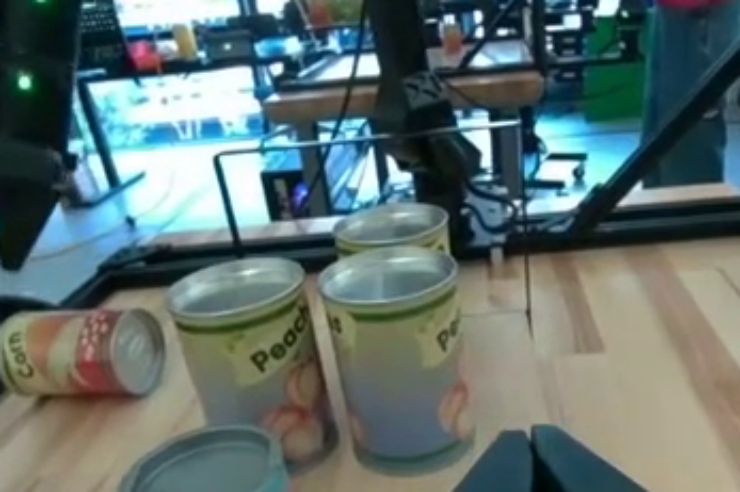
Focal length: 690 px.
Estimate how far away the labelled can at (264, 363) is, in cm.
32.9
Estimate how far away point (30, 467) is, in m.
0.466
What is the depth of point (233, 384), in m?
0.331
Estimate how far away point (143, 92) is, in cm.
405.5
